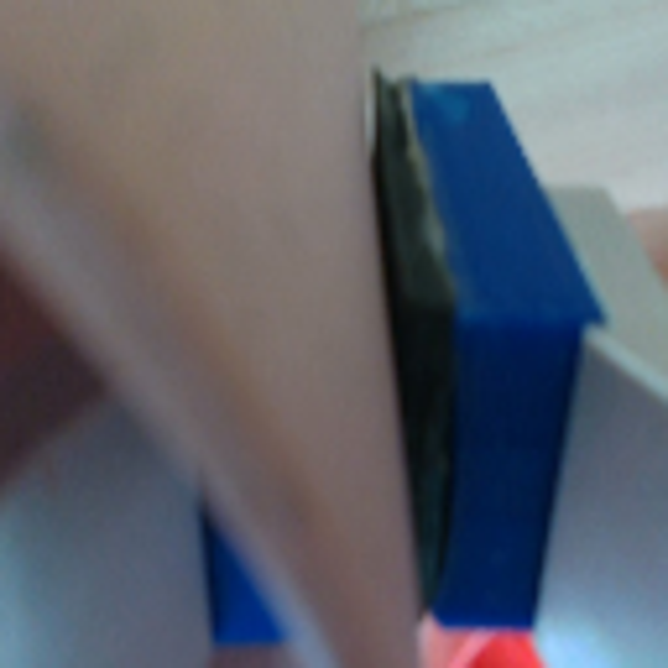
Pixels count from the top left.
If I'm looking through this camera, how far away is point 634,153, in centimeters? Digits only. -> 11.8
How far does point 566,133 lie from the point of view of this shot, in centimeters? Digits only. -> 11.7
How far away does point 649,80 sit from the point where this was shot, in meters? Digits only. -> 0.113
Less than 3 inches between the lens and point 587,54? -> No.
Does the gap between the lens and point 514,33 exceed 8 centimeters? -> Yes.
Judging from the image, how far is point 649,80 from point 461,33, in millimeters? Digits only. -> 34
